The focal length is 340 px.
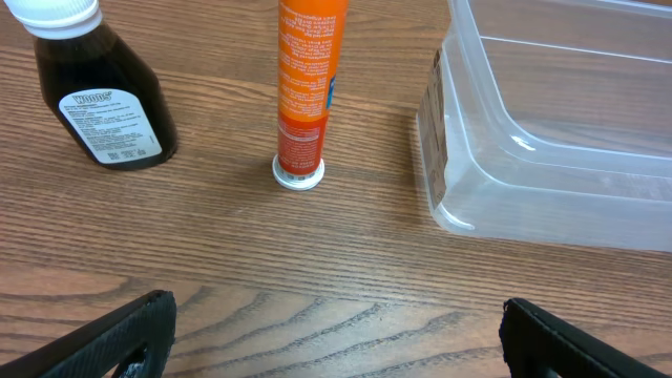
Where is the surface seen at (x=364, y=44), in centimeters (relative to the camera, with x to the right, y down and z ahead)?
(2.5, -13.5, 31.5)

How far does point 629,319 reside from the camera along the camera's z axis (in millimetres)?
208

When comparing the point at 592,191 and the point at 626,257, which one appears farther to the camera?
the point at 626,257

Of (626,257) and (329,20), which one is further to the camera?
(626,257)

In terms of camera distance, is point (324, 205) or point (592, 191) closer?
point (592, 191)

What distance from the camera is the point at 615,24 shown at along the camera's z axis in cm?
22.8

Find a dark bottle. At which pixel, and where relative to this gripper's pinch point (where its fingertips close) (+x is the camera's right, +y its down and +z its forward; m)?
[100, 89], offset (-0.110, -0.081, 0.063)

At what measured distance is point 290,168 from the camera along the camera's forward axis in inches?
8.17

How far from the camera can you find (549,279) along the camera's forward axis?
0.21 m

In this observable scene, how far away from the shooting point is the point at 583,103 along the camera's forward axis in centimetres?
30.4

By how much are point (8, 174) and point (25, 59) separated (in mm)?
105

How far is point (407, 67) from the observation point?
1.003 ft

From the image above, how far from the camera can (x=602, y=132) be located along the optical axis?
0.30 metres

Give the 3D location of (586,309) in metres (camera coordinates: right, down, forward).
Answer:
(0.153, 0.073, 0.208)

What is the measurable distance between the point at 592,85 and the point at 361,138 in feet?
0.65

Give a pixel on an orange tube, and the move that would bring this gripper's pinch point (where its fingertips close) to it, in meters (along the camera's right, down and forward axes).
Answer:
(306,89), offset (-0.013, -0.078, 0.056)

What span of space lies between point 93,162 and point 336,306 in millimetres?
174

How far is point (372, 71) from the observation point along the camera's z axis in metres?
0.30

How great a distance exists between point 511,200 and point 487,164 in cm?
4.8
